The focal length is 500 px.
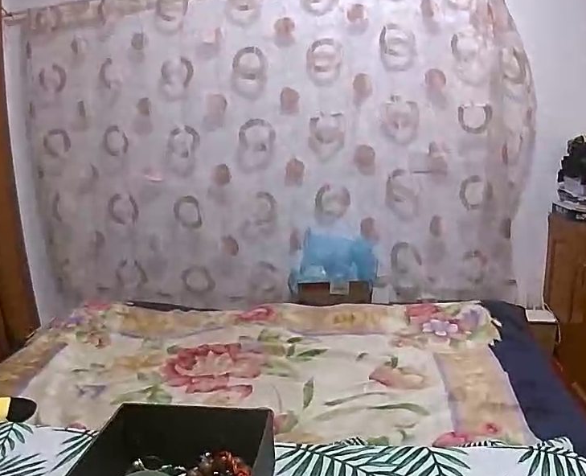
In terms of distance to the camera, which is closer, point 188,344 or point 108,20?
point 188,344

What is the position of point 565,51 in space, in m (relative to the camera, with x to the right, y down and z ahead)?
(1.231, -0.921, 1.916)

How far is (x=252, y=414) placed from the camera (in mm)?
357

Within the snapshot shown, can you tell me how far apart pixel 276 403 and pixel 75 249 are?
65.53 inches

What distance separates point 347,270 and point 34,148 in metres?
1.612

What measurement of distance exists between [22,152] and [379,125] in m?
1.698

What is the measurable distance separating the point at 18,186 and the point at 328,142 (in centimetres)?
151.4

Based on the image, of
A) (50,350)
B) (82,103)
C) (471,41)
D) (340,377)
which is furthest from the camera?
(82,103)

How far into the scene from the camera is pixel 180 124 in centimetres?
214.2

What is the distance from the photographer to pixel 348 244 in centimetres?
215.4

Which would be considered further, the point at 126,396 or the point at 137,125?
the point at 137,125

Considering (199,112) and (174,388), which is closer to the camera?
(174,388)

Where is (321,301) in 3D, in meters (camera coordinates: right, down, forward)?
(0.115, 0.252, 1.962)

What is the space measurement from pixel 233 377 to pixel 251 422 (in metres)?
0.803

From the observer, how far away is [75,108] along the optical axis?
2.151 m

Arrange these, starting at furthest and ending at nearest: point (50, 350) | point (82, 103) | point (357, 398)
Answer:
point (82, 103) > point (50, 350) > point (357, 398)

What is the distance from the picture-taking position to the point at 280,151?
7.040 feet

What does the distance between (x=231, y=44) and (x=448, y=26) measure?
0.937 metres

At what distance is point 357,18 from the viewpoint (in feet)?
6.605

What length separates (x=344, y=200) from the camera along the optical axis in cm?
217.1

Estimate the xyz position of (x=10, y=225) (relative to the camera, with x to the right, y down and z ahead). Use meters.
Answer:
(-1.334, -0.122, 2.111)

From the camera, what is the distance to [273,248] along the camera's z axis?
7.280 feet

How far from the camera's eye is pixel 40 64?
2127mm
